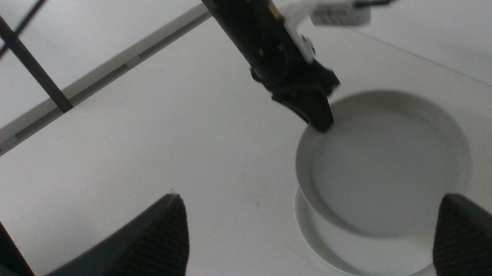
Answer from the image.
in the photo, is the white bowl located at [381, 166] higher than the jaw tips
Yes.
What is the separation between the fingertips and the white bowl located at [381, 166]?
34.7 centimeters from the fingertips.
